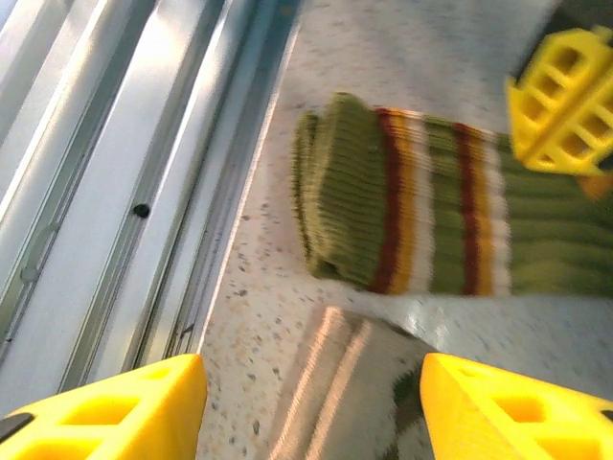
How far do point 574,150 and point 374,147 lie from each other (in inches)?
3.17

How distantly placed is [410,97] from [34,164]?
0.597 ft

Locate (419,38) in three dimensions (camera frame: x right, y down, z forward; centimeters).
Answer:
(6.5, -11.4, 21.8)

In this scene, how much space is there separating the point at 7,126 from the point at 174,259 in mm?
83

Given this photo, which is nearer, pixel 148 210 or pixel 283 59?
pixel 148 210

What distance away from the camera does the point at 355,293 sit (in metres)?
0.17

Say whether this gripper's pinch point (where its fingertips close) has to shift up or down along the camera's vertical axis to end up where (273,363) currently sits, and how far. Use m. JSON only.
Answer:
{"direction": "down", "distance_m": 0.020}

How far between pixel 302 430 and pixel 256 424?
19 millimetres

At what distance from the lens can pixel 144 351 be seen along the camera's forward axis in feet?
0.47

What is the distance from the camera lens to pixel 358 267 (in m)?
0.16

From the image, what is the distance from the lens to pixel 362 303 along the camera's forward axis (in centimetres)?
17.3

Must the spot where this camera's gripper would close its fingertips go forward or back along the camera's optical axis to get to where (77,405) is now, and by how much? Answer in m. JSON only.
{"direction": "back", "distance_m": 0.026}

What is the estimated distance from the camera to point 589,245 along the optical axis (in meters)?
0.20

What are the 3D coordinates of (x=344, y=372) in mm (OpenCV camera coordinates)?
(15, 56, 152)

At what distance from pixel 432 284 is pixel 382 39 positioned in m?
0.14

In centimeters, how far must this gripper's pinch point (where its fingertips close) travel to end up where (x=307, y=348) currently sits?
7.1

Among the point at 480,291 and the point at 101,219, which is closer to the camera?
the point at 101,219

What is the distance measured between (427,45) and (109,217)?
0.20 m

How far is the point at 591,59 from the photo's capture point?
0.410ft

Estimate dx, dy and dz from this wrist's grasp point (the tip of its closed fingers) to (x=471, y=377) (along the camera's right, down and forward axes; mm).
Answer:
(32, -5, -17)

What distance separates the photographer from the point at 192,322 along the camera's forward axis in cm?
15.1

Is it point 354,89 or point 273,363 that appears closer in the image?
point 273,363

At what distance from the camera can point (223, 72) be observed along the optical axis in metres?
0.18

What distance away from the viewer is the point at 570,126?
0.468 ft

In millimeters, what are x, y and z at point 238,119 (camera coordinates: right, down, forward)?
(-33, -54, 176)
